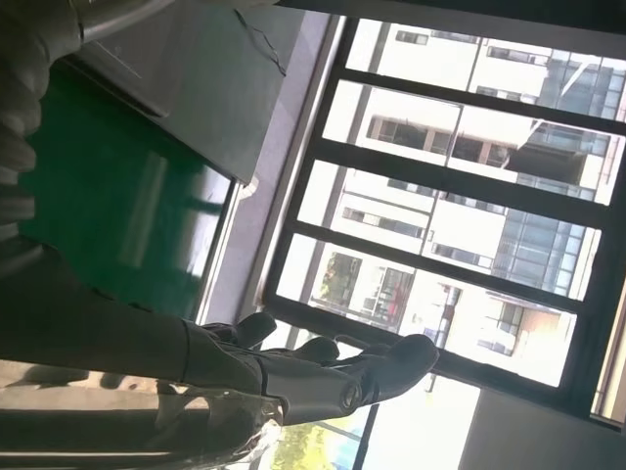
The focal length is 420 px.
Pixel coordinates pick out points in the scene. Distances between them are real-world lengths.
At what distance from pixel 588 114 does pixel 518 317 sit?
952 mm

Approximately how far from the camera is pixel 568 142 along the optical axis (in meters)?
1.84

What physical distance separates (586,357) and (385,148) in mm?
1268

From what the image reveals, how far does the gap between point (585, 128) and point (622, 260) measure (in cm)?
59.4

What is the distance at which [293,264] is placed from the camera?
213.3cm

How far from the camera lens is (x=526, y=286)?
1.82m

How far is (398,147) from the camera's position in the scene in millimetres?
2071

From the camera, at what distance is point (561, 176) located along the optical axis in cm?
182.9

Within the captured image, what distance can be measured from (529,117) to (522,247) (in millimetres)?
597

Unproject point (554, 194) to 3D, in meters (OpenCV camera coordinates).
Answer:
(1.066, -0.179, 1.830)

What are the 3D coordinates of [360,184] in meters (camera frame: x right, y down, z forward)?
(0.237, -0.250, 2.098)

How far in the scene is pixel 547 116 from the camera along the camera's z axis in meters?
1.88

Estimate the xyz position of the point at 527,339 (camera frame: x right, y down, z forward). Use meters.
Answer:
(0.923, 0.448, 1.774)

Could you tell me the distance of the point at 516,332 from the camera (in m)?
1.79

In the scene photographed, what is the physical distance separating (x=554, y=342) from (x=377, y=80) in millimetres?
1463

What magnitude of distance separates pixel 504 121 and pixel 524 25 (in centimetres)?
178.3

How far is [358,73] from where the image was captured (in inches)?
84.85

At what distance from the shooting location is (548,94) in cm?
189.3
